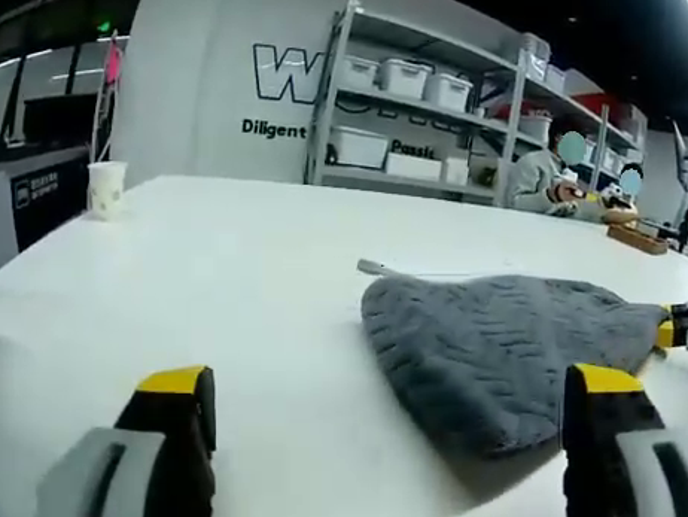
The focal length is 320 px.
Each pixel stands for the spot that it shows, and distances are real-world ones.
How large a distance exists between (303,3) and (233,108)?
105.7cm

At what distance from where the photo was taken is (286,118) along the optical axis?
2339mm

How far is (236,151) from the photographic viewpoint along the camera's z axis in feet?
7.637

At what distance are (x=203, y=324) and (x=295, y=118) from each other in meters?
2.450

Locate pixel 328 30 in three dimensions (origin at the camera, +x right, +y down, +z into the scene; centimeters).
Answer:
(-19.6, -186.5, 211.2)

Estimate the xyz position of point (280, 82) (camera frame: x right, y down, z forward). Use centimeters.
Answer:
(-54.9, -138.0, 220.5)

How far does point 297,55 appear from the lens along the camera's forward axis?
2.144 m

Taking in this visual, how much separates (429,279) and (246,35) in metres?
2.534

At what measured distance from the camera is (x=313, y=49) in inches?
85.04

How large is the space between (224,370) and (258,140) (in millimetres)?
2462

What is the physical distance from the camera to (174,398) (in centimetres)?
8.6

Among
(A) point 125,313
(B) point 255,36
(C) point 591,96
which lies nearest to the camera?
(A) point 125,313

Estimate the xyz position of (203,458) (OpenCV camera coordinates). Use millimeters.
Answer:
(-46, 63, 78)

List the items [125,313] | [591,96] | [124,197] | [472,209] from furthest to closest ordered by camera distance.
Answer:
[591,96], [472,209], [124,197], [125,313]

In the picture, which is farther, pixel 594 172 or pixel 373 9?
pixel 594 172

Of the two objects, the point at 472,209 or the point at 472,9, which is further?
the point at 472,9

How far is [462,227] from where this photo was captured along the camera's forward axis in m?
0.674

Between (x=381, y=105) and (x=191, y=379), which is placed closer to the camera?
(x=191, y=379)

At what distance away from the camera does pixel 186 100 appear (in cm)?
192.8

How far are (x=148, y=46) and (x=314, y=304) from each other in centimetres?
255.4

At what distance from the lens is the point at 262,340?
0.744ft

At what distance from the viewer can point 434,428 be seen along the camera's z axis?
6.33 inches

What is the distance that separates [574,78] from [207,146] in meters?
4.593
